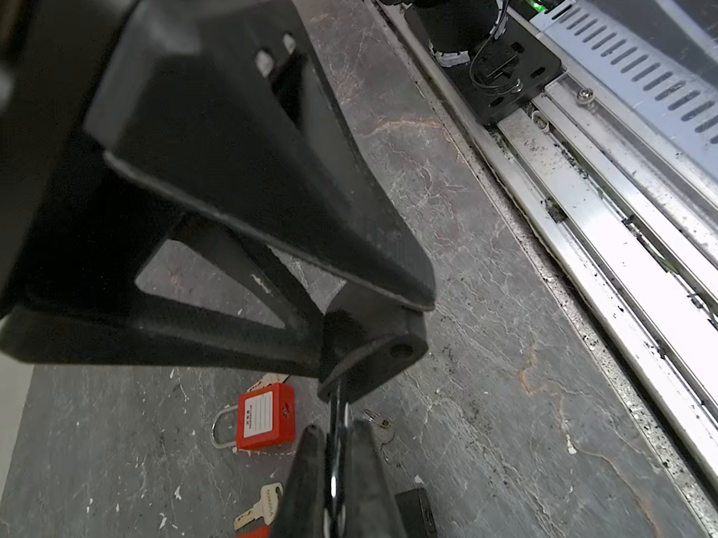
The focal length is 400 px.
Operator: Would a 3 centimeters advance of the TCP along its approach vector fall short of the black padlock at [419, 525]? Format: JSON
Robot: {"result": true}
Operator: Would a 7.9 centimeters advance of the TCP along its approach vector fall short of the metal rail at [633, 271]? Format: JSON
Robot: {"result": true}
Operator: To point the jaws dead-on at the black padlock at [419, 525], how much should they move horizontally and vertically in the gripper's frame (cm)? No need to be exact. Format: JSON Positive means right and down.
Robot: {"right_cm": 5, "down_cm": 16}
Operator: left or right for the metal rail at [633, 271]
Format: JSON
Robot: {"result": "right"}
